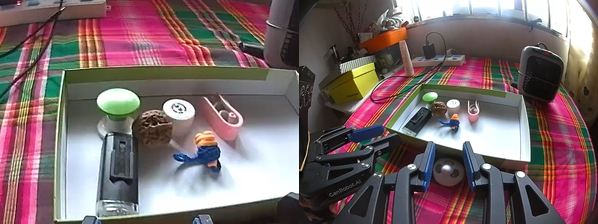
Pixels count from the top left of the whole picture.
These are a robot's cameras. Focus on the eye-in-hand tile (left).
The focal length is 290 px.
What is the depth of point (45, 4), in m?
0.38
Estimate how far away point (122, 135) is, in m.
0.21
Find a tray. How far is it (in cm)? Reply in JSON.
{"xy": [170, 223], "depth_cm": 16.3}
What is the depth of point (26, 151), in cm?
22.1
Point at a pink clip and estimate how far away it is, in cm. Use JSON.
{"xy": [222, 116], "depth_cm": 25.3}
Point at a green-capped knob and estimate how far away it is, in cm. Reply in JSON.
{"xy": [119, 108], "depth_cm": 21.5}
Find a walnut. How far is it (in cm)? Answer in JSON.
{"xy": [155, 128], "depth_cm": 21.4}
